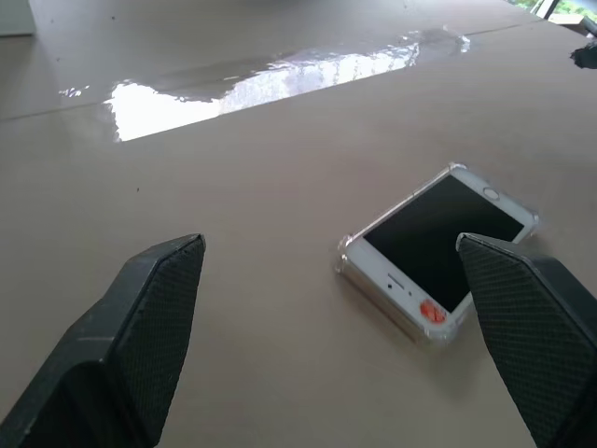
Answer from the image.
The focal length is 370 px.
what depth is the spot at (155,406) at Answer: About 69 millimeters.
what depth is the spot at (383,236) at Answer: About 182 millimeters.
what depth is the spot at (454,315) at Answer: About 158 millimeters.
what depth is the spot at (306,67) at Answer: About 307 millimeters.
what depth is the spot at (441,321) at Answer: About 154 millimeters.
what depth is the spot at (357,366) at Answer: About 144 millimeters.
